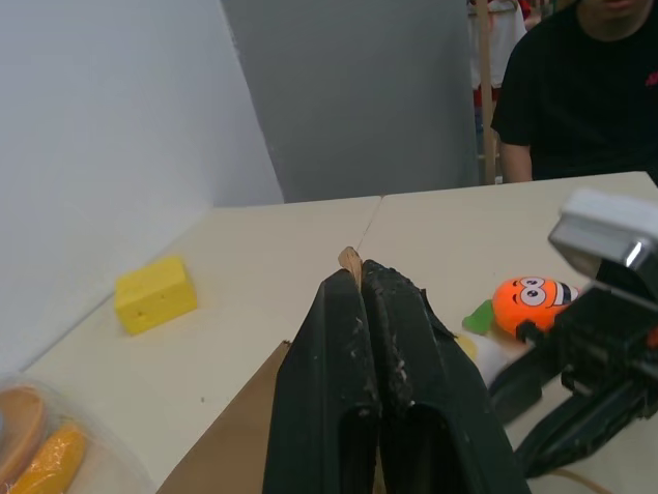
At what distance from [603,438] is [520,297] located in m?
0.220

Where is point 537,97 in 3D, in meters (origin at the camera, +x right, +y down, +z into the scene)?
(0.468, -0.336, 0.914)

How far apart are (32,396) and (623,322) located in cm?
51.0

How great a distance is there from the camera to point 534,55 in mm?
899

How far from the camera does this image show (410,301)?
0.073 meters

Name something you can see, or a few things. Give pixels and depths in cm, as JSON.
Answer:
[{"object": "carrot", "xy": [530, 302], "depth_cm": 35.9}]

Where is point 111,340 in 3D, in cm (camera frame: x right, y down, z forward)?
(-30.0, 12.9, 55.8)

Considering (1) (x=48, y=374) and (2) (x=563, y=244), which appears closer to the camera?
(2) (x=563, y=244)

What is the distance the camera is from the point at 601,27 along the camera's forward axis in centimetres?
84.3

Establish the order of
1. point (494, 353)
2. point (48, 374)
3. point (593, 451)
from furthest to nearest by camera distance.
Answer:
1. point (48, 374)
2. point (494, 353)
3. point (593, 451)

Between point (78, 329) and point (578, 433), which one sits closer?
point (578, 433)

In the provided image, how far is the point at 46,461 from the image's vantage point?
35.1 cm

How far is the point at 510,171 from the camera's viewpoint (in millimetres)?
990

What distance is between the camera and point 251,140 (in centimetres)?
100.0

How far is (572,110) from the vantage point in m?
0.901

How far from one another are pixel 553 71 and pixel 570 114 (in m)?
0.101

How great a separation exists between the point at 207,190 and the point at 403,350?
0.869 m

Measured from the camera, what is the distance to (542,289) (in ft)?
1.192
